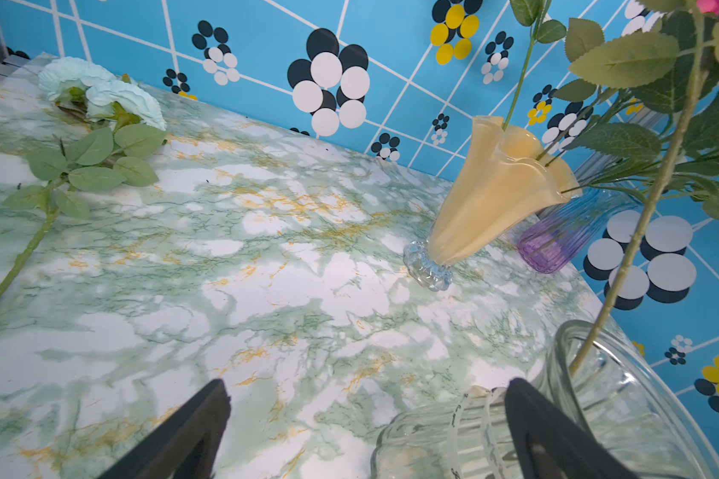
> Looking down the gripper's axis, how far ahead of the tips is the green stem located at (24, 255)? Tell me briefly.
About 146mm.
> tcp to the vase located at (506, 186) along the approach axis, how far
Tell me briefly.
245mm ahead.
> Determine the left-right offset of the vase located at (506, 186) from the fingertips. Tell me briefly.
161mm right or so.
> The gripper needs to line up with the green stem located at (24, 255); what side-to-side move does that take? Tell me briefly.
Something like 285mm left.
